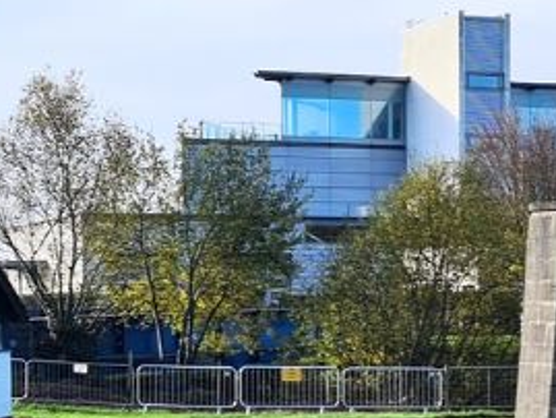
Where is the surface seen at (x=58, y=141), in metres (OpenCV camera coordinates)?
(-6.63, -2.02, 43.24)

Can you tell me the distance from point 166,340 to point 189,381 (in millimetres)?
14325

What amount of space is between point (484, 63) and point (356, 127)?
28.4 feet

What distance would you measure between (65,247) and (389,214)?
1346 centimetres

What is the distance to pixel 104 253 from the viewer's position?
40.7 meters

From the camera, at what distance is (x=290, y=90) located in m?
74.8

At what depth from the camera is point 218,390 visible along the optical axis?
32.2m

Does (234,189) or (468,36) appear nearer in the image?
(234,189)

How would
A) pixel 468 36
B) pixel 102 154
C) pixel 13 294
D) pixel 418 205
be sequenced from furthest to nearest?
1. pixel 468 36
2. pixel 102 154
3. pixel 418 205
4. pixel 13 294

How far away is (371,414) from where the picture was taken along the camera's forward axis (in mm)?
29355

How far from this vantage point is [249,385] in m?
32.2

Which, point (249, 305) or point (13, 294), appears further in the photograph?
point (249, 305)

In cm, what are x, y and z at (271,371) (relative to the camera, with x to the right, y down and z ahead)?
(-14, 375, 3195)

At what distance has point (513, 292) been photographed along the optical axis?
116 ft

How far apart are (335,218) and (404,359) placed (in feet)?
126

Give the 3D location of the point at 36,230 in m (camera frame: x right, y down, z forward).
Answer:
(-7.59, 0.71, 44.74)

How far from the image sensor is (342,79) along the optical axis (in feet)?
246

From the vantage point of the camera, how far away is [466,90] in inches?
2748

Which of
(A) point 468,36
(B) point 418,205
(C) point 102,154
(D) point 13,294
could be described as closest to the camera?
(D) point 13,294

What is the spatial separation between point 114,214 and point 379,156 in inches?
1435

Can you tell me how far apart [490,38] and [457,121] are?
4691mm

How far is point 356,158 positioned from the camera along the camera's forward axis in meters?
74.9
